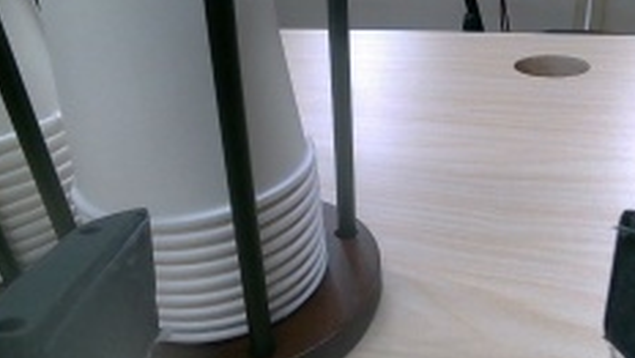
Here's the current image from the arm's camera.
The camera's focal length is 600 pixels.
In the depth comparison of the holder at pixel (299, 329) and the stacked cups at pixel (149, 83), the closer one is the stacked cups.
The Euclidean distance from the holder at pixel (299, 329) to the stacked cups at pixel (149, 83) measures 84 millimeters.
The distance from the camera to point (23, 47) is 204 millimeters.
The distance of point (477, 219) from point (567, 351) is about 78 millimeters.
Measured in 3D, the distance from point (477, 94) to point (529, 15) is 1229 millimeters.
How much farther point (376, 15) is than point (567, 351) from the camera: 1447 millimeters.
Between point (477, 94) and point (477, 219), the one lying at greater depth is point (477, 94).
